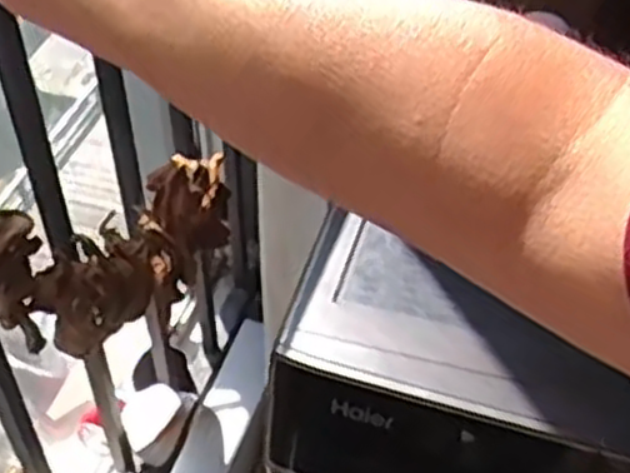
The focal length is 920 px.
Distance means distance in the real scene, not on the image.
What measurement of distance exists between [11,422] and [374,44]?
24.86 inches

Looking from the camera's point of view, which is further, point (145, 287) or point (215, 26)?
point (145, 287)

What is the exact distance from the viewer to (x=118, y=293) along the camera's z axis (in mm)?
800

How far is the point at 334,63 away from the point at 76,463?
103.7 centimetres

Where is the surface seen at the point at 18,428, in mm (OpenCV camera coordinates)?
(-265, 171, 806)

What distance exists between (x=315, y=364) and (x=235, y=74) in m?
0.295

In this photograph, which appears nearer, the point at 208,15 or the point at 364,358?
the point at 208,15

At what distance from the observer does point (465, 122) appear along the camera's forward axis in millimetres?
266

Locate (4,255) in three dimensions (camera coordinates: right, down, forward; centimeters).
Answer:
(-24.9, 1.5, 73.0)

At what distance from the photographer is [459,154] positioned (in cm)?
26.8

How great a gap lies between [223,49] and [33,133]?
50.3 centimetres

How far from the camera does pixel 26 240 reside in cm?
74.3

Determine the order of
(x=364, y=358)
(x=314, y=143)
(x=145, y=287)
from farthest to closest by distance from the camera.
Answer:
(x=145, y=287), (x=364, y=358), (x=314, y=143)

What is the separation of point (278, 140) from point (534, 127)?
0.088 m

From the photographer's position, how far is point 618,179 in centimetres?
24.5

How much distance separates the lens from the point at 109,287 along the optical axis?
0.792 metres

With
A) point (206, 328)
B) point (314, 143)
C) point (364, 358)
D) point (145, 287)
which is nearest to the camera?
point (314, 143)

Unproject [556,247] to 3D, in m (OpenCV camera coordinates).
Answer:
(0.066, 0.003, 0.255)

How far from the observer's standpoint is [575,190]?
0.253 metres

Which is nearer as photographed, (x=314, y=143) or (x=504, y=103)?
(x=504, y=103)

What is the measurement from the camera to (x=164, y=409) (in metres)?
1.072

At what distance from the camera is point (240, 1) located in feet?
0.989

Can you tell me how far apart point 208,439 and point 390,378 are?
2.949 feet
